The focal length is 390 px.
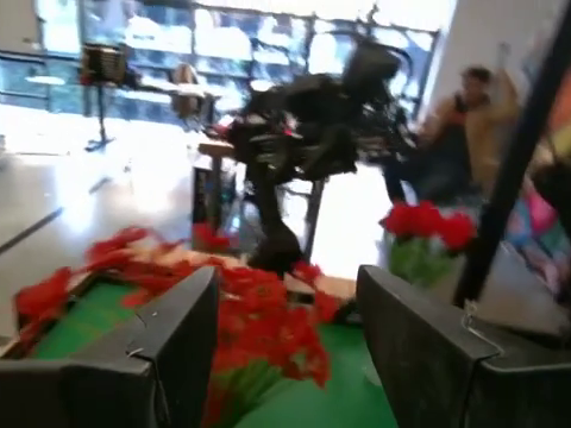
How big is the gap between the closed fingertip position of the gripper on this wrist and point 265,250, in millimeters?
631

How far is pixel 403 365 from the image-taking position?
8.1 centimetres

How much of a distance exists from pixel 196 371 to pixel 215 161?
205.8 cm

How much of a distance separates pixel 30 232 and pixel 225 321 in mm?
2831

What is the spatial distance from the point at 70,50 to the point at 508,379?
555.7 centimetres

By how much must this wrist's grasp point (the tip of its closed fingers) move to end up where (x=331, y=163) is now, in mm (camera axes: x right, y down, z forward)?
(53, -80, 357)

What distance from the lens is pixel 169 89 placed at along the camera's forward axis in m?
4.263

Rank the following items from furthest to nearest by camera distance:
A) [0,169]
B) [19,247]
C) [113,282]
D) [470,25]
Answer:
[470,25] → [0,169] → [19,247] → [113,282]

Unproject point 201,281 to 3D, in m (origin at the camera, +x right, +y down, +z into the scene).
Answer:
(-0.020, 0.016, 0.091)

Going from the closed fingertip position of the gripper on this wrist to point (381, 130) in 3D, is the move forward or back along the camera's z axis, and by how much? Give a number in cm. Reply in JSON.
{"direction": "forward", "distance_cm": 34.9}

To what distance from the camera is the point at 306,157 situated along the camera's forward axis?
48.4 cm

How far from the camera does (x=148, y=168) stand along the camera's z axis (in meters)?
3.948

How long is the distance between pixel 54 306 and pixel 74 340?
1.506 feet

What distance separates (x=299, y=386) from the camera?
24.34 inches

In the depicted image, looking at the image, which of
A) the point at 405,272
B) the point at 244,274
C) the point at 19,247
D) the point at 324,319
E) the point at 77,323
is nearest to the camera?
the point at 244,274

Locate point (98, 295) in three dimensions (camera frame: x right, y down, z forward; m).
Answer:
(-0.378, 0.164, 0.743)

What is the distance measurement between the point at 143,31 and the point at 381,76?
185.77 inches

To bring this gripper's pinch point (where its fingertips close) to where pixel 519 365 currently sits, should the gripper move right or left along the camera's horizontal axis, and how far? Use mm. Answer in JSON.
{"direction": "right", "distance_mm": 34}

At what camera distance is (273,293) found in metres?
0.302

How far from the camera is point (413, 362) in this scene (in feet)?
0.255

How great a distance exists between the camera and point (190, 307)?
0.248 feet

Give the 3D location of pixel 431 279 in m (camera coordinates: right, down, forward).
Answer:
(0.197, 0.090, 0.542)

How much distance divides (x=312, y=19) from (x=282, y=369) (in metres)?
4.733

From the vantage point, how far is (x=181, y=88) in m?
4.309

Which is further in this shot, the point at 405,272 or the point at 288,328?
the point at 405,272

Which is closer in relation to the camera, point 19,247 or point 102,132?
point 19,247

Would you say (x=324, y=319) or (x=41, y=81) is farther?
(x=41, y=81)
